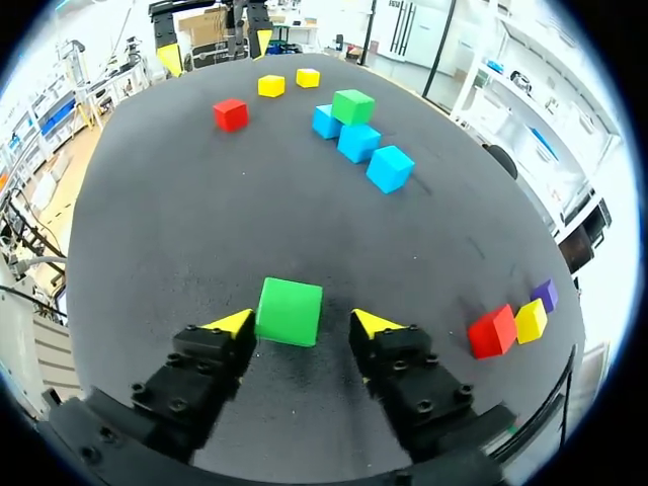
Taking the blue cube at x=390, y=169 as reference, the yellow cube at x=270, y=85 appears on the left side in the photo.
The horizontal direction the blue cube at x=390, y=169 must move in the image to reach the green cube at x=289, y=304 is left.
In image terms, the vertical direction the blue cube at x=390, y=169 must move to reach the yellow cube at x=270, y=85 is up.
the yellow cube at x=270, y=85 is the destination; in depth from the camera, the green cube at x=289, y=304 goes farther
